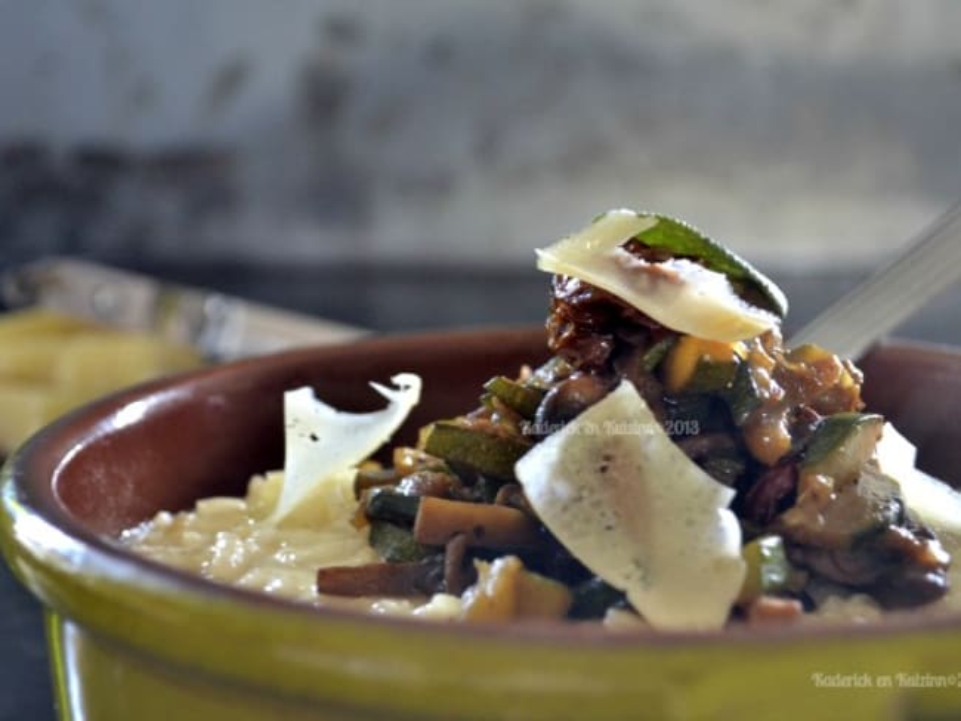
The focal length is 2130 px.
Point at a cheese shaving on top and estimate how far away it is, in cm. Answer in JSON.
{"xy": [637, 511], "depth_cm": 32.5}
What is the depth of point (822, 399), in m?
0.372
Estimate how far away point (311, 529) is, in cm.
40.1
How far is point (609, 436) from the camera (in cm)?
33.5
